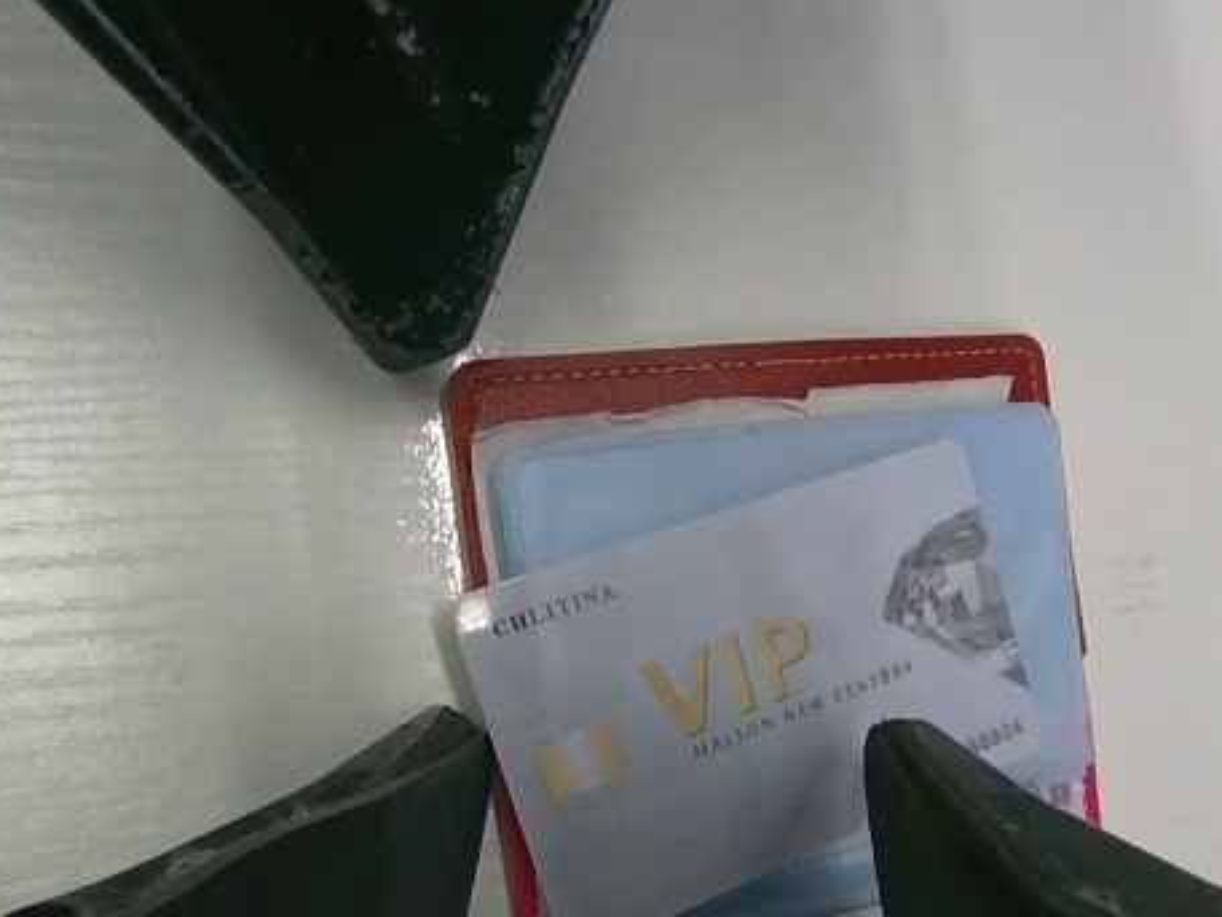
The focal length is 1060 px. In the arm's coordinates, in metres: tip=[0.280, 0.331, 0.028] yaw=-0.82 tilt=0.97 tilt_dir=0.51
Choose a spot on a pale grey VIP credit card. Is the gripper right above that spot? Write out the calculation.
Pale grey VIP credit card: at (751, 682)
Going straight down, the gripper lands at: (661, 747)
Error right in the image ≈ 0.015 m
Error up in the image ≈ 0.010 m
Image right, in the arm's axes = (cos(yaw), sin(yaw)) = (cos(-0.82), sin(-0.82)) = (0.682, -0.731)
Image up, in the arm's axes = (-sin(yaw), cos(yaw)) = (0.731, 0.682)
Move = error right * image right + error up * image up = 0.015 * (0.682, -0.731) + 0.010 * (0.731, 0.682) = (0.018, -0.004) m
Target = tip + move = (0.280, 0.331) + (0.018, -0.004) = (0.298, 0.327) m
Distance to move = sqrt(0.018^2 + (-0.004)^2) = 0.018 m
Lined up (within 0.02 m)? 0.018 < 0.02, so yes
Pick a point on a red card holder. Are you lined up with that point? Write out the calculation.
Red card holder: at (483, 427)
Going straight down, the gripper lands at: (661, 747)
Error right in the image ≈ -0.026 m
Error up in the image ≈ 0.046 m
Image right, in the arm's axes = (cos(yaw), sin(yaw)) = (cos(-0.82), sin(-0.82)) = (0.682, -0.731)
Image up, in the arm's axes = (-sin(yaw), cos(yaw)) = (0.731, 0.682)
Move = error right * image right + error up * image up = -0.026 * (0.682, -0.731) + 0.046 * (0.731, 0.682) = (0.016, 0.050) m
Target = tip + move = (0.280, 0.331) + (0.016, 0.050) = (0.296, 0.381) m
Distance to move = sqrt(0.016^2 + 0.050^2) = 0.052 m
Lined up (within 0.02 m)? 0.052 >= 0.02, so no
